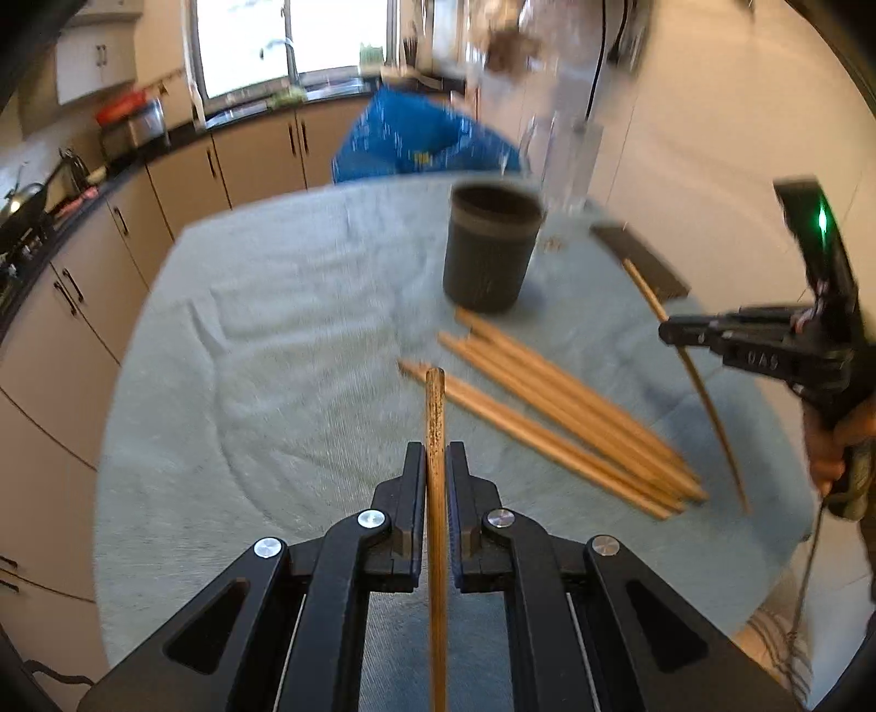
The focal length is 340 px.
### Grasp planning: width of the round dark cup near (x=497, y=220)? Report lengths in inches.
The round dark cup near (x=497, y=220): about 2.8 in.

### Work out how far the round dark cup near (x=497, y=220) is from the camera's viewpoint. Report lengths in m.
Close to 0.231 m.

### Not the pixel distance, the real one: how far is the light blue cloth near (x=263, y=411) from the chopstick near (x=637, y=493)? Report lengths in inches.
11.3 in or so.

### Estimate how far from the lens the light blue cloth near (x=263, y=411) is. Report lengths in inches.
Estimated at 9.2 in.

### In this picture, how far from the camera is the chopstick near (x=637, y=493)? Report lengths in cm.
I'd say 20.2 cm.

